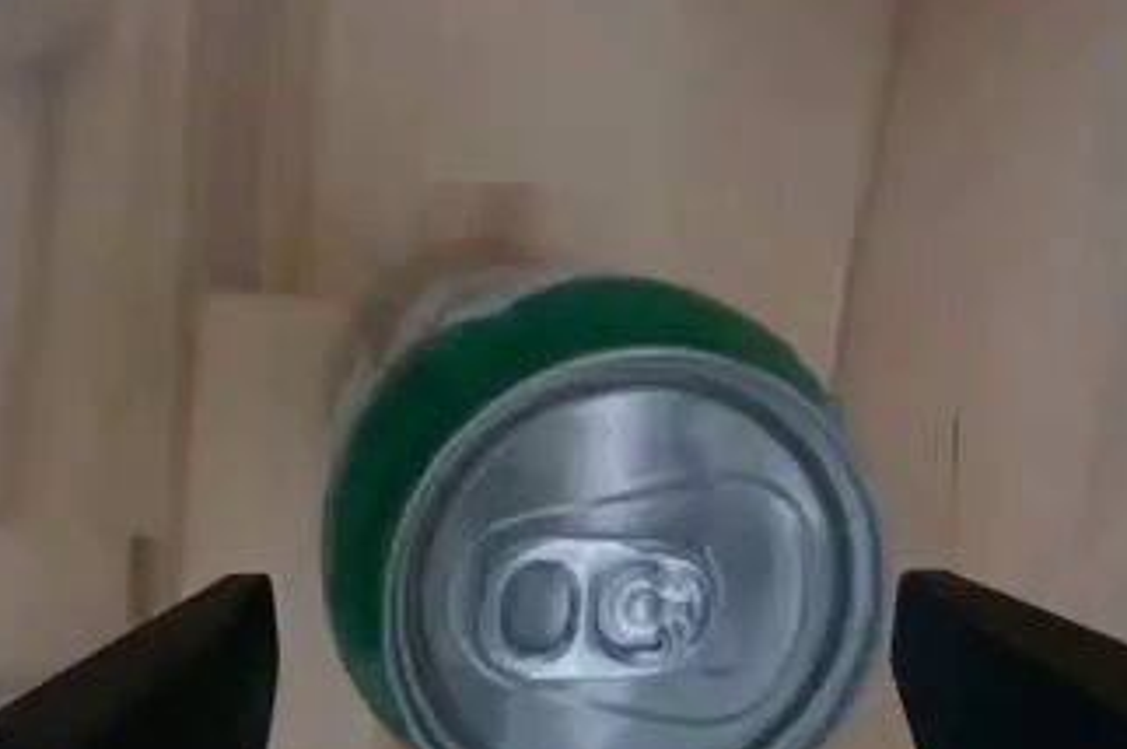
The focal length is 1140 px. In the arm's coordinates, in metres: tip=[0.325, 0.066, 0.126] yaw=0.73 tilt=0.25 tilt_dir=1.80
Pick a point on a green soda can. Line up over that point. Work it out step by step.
Green soda can: at (607, 537)
Spot straight below the gripper: (561, 607)
Error right in the picture ≈ 0.004 m
Error up in the picture ≈ 0.007 m
Picture right, in the arm's axes = (cos(yaw), sin(yaw)) = (cos(0.73), sin(0.73)) = (0.745, 0.667)
Picture up, in the arm's axes = (-sin(yaw), cos(yaw)) = (-0.667, 0.745)
Move = error right × picture right + error up × picture up = 0.004 × (0.745, 0.667) + 0.007 × (-0.667, 0.745) = (-0.002, 0.008) m
Goal = tip + move = (0.325, 0.066) + (-0.002, 0.008) = (0.323, 0.074) m
Distance to move = √((-0.002)² + 0.008²) = 0.008 m
Lined up already (within 0.02 m)? 0.008 < 0.02, so yes
